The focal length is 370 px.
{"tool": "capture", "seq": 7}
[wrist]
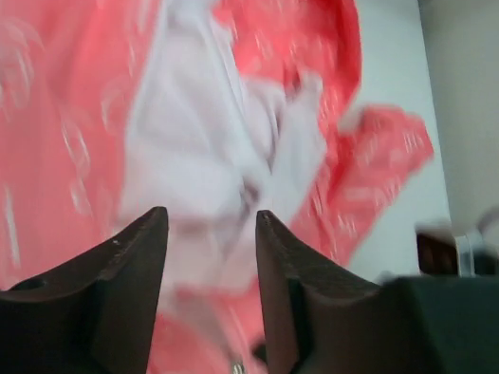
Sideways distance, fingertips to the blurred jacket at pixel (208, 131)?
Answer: left 9 millimeters
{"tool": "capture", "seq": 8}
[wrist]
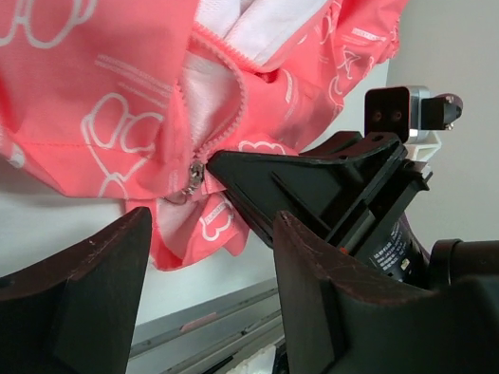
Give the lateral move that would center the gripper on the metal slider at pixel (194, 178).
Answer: left 10 millimeters
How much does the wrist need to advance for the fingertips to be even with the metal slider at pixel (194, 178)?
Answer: about 41 millimeters
